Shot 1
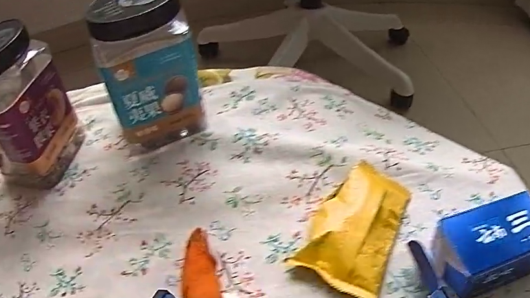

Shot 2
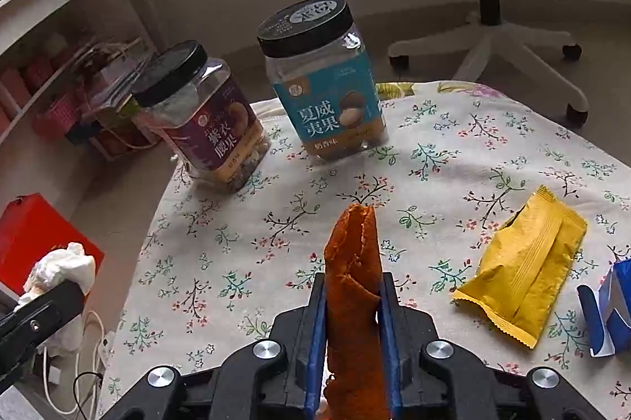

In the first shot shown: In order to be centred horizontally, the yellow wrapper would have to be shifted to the left.
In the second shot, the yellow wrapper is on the right.
